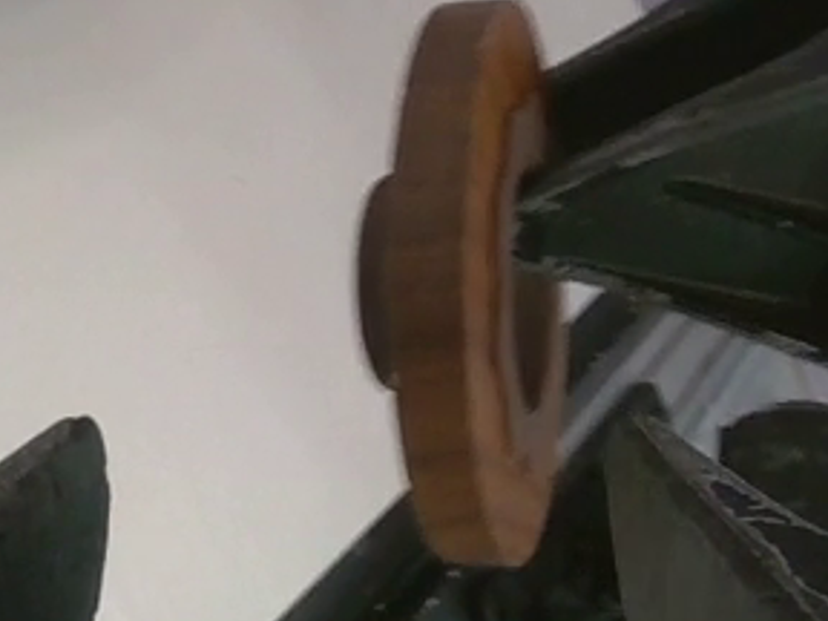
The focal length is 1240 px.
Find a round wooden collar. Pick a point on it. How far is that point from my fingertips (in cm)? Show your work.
Where the fingertips would meet: pixel (355, 447), depth ≈ 14.9 cm
Round wooden collar: pixel (458, 311), depth ≈ 17.3 cm
Ahead = object depth - fingertip depth = 17.3 - 14.9 = 2.4 cm
Right of the fingertips ≈ 1.4 cm
Down from the fingertips ≈ -1.6 cm
Straight-line distance = √(ahead² + right² + down²) = √(2.4² + 1.4² + (-1.6)²) = 3.2 cm
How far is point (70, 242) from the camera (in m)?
0.384
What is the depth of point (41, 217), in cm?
37.7
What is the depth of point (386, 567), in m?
0.478
